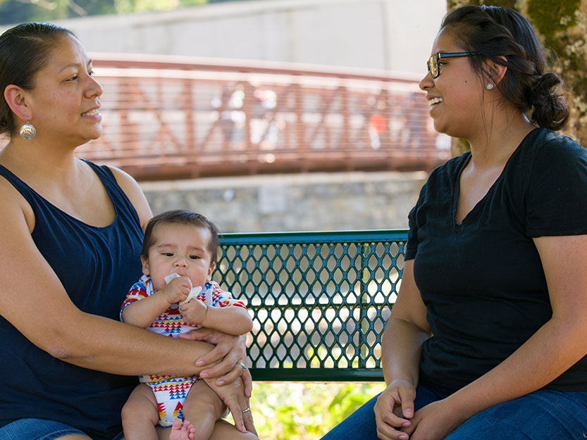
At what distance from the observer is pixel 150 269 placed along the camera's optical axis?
2.29 m

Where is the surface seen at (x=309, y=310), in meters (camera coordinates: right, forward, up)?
(0.06, 2.72, -0.34)

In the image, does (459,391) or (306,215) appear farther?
(306,215)

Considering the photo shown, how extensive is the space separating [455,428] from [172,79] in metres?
12.6

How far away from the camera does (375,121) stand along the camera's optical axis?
1721 centimetres

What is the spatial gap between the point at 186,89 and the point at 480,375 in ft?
44.2

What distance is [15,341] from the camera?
2.07 m

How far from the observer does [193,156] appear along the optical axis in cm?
1482

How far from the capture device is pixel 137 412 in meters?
2.13

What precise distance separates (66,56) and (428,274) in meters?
1.33

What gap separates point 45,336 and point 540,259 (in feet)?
4.50

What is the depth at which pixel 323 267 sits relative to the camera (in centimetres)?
270

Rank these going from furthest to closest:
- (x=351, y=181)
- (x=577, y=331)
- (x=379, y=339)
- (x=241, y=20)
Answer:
(x=241, y=20) → (x=351, y=181) → (x=379, y=339) → (x=577, y=331)

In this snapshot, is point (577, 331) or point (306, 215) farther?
point (306, 215)

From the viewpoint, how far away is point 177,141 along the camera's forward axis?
49.4 ft

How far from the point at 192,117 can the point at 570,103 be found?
1303 cm

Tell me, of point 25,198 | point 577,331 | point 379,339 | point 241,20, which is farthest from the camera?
point 241,20

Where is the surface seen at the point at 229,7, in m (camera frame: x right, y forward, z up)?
(-2.13, 23.79, 7.06)

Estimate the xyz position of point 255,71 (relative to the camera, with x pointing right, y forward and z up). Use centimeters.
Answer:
(-82, 1542, 319)

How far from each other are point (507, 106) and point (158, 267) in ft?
3.82

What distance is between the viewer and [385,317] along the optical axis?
5149 mm

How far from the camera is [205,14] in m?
24.1

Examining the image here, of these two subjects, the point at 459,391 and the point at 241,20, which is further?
the point at 241,20
